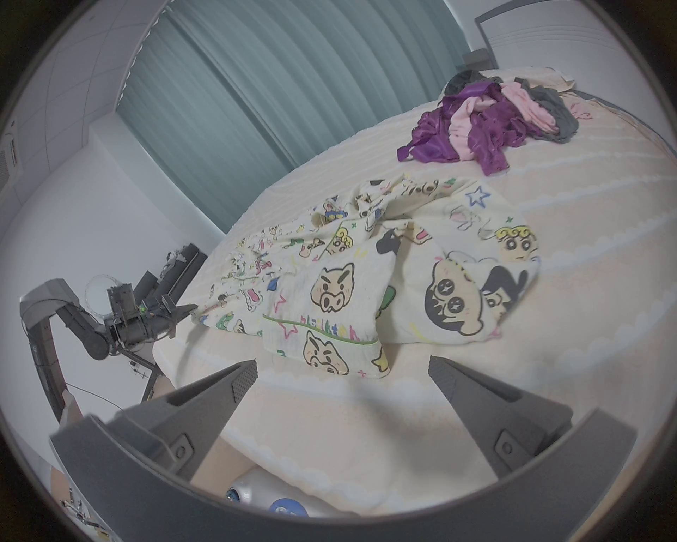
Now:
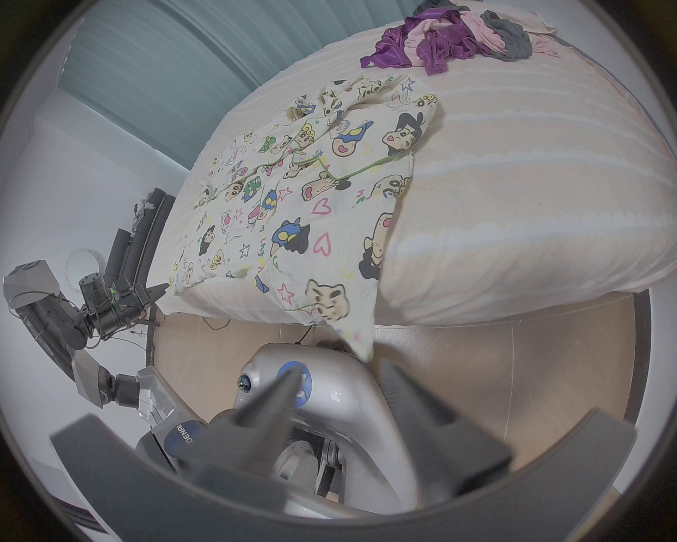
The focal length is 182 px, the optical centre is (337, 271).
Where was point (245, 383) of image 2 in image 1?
[233, 498]
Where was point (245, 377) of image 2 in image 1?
[234, 492]
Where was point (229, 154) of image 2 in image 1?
[253, 243]
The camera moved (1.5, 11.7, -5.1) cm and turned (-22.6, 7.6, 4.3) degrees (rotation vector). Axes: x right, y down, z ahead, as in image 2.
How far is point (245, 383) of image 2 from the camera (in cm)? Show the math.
Match in image 1: (233, 498)
Lens distortion: too large to triangulate
Estimated depth ≈ 37.4 cm
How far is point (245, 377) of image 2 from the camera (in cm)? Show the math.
Match in image 1: (234, 492)
Lens distortion: too large to triangulate
Estimated depth ≈ 37.9 cm
